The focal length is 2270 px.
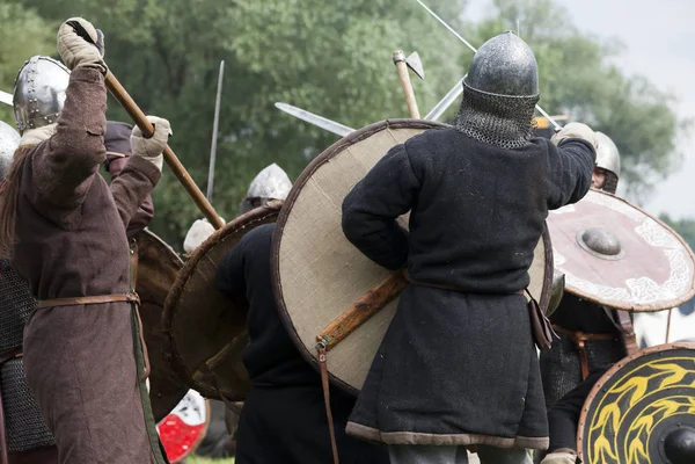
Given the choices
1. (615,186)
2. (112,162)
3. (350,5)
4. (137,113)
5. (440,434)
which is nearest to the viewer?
(440,434)

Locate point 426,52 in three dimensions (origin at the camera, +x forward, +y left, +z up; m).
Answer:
(40.45, -1.41, 3.18)

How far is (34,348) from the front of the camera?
7529 mm

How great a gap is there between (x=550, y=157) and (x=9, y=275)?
7.34 feet

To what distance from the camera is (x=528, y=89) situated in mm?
7120

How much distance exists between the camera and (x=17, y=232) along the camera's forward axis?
751 centimetres

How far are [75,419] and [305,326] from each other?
832 millimetres

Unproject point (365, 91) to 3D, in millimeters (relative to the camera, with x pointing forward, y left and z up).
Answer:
(38489, -304, 2382)

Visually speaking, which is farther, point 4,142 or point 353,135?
point 4,142

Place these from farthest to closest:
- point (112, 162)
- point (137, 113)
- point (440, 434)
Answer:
point (112, 162), point (137, 113), point (440, 434)

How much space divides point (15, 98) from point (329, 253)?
1334 millimetres

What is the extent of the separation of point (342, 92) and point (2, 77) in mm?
9168

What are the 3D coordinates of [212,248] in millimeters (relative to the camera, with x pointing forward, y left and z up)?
(8684, 515, -64)

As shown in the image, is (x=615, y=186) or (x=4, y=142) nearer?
(x=4, y=142)

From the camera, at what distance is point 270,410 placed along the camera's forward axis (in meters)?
8.39

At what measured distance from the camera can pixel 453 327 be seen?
6919 mm

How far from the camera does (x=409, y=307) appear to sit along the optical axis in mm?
7116

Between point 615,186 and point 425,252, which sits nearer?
point 425,252

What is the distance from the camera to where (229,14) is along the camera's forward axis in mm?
37654

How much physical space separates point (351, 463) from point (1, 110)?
61.5 feet

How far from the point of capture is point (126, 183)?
803 centimetres

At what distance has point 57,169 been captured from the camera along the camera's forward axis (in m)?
7.10

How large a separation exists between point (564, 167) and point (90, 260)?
5.19ft
